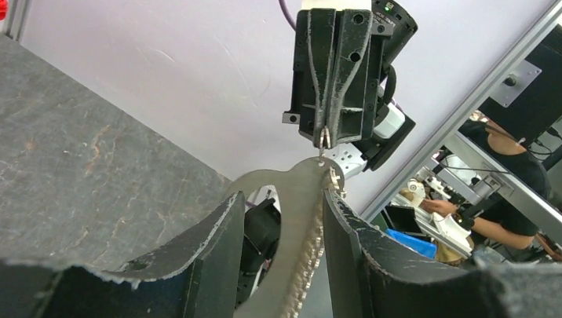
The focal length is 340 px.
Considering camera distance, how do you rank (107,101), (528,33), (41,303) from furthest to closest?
(107,101) > (528,33) > (41,303)

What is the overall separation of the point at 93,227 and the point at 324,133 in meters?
0.487

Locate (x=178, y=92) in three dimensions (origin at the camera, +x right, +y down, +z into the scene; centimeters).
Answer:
(-26.1, -17.0, 86.7)

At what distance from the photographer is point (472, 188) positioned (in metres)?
0.904

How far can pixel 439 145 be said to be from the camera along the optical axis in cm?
80.3

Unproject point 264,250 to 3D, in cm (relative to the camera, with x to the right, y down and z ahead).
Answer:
(-2.7, 15.4, 57.5)

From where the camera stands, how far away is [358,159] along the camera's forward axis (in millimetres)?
620

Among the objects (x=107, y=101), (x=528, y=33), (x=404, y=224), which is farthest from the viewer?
(x=404, y=224)

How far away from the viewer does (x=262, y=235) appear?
573 millimetres

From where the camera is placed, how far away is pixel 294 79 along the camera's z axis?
0.294m

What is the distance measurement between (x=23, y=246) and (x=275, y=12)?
2.092ft

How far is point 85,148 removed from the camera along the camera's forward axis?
0.675 metres

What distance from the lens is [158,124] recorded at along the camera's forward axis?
35.75 inches

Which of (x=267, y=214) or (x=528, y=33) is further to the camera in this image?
(x=528, y=33)

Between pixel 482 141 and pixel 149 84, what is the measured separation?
89.3 cm

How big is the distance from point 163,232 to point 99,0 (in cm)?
59.0

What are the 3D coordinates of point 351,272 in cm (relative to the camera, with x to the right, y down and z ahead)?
(1.8, 2.9, 8.6)

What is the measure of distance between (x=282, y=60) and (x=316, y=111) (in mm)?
611

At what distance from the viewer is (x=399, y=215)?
1087mm

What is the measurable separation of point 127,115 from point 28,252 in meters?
0.447

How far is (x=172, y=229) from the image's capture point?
0.641m

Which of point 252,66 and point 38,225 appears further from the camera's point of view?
point 252,66

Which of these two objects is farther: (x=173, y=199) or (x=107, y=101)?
(x=107, y=101)
